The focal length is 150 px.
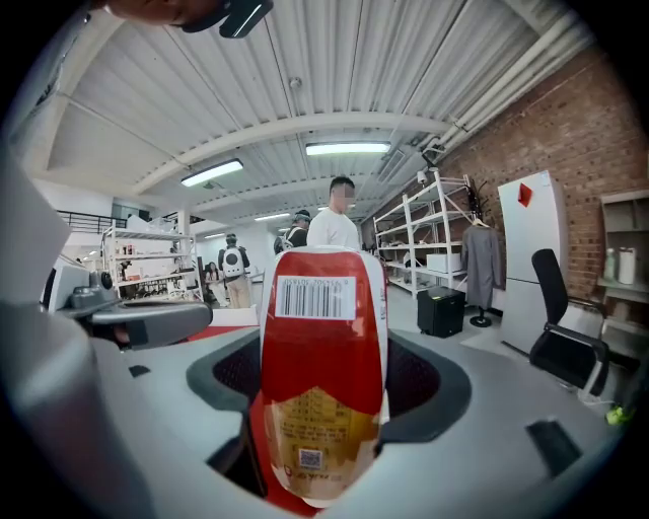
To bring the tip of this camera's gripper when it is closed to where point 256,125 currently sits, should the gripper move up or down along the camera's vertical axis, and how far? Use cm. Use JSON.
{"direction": "up", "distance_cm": 179.4}

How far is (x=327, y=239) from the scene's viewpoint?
1.019 m

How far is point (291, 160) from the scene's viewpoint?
102.47 inches

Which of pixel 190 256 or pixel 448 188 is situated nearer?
pixel 448 188

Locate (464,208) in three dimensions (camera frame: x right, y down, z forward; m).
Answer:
(2.159, -0.751, 1.820)

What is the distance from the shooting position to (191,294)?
3.052m

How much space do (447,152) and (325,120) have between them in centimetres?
207.5

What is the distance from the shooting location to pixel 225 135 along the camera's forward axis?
1.554 m

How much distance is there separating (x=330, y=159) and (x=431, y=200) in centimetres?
210.4

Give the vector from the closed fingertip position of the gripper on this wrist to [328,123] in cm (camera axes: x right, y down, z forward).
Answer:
(3.8, -172.9, 144.8)

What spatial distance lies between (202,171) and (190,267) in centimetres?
254.5

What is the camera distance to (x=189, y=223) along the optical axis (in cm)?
323.7

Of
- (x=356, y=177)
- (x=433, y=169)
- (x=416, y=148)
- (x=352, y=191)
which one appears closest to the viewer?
(x=352, y=191)

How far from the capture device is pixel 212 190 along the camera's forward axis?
2.987m

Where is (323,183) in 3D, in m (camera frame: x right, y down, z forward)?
(-0.040, -1.795, 3.553)

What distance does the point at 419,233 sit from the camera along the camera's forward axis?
3.119 m

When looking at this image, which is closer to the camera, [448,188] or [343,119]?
[343,119]

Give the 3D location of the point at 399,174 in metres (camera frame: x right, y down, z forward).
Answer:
(1.575, -1.759, 2.866)

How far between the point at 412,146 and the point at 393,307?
2.861 metres

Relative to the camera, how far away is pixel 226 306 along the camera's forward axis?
338.2 cm

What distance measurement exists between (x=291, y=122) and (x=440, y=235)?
3.100m

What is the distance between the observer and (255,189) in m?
3.507

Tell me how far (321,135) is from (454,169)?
2.213 m

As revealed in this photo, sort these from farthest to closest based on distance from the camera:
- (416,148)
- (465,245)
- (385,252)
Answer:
(385,252) > (416,148) > (465,245)

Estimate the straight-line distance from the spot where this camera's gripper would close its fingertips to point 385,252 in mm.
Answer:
5489

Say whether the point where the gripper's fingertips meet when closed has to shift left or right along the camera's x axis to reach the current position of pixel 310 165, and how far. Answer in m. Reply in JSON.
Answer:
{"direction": "left", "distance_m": 0.299}

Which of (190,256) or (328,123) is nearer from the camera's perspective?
(328,123)
